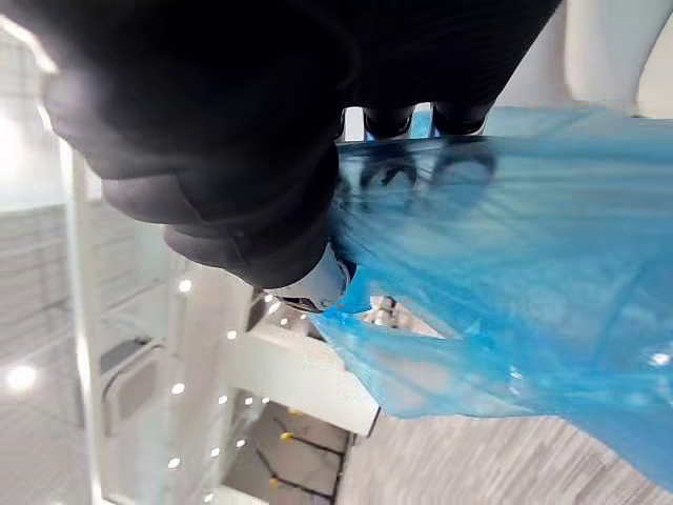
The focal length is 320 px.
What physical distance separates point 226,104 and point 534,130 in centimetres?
11.5

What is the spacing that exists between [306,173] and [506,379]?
0.349 ft

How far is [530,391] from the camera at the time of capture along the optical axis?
113mm

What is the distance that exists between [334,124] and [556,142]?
7.7 centimetres

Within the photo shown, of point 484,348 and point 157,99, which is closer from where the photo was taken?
point 157,99

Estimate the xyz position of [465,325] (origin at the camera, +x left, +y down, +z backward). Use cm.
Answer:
(-5.0, 2.2, -11.5)

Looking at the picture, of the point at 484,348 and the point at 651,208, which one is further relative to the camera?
the point at 484,348

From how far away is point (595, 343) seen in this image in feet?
0.332

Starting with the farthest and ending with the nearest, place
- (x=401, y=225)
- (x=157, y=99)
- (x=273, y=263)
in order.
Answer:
(x=401, y=225) → (x=273, y=263) → (x=157, y=99)

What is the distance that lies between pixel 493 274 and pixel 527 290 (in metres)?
0.013

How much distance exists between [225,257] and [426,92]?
56 mm

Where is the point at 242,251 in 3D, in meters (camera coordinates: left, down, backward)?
(0.020, -0.003, -0.073)

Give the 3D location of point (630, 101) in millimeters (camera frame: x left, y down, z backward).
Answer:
(-624, -337, -638)

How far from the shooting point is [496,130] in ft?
0.364

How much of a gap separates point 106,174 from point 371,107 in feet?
0.173

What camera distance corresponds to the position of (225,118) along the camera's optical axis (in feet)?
0.145

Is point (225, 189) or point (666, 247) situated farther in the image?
point (666, 247)

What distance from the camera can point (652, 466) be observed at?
0.116 m

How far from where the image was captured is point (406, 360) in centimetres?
12.7

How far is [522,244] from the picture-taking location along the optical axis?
97 mm

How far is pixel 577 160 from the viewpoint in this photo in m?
0.093

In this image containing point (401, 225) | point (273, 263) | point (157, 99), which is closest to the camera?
point (157, 99)

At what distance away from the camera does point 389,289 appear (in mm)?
114
